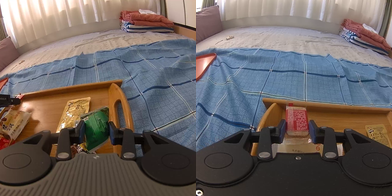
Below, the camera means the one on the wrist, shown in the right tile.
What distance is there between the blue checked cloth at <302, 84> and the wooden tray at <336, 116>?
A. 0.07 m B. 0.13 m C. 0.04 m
B.

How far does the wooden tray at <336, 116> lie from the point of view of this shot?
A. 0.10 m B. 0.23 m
B.

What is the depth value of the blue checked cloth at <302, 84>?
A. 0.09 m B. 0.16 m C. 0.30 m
C.

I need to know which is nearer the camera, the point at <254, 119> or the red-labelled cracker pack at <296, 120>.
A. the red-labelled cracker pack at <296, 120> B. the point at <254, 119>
A.

